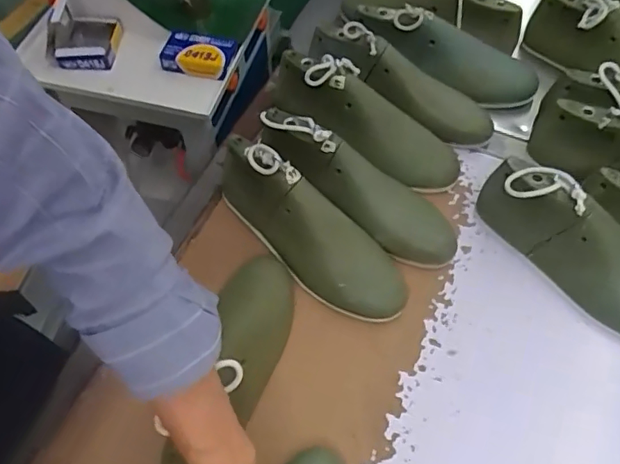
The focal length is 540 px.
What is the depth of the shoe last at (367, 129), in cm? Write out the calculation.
Edge pixels: (278, 69), (458, 178)
True span ≈ 26.7 cm
Span in pixels = √((458 − 278)² + (178 − 69)²) = 210 px
Depth = focal length × true span / span in pixels = 540 × 26.7 / 210 = 68.7 cm
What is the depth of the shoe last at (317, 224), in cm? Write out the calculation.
Edge pixels: (225, 157), (397, 316)
True span ≈ 26.4 cm
Span in pixels = √((397 − 225)² + (316 − 157)²) = 234 px
Depth = focal length × true span / span in pixels = 540 × 26.4 / 234 = 60.9 cm
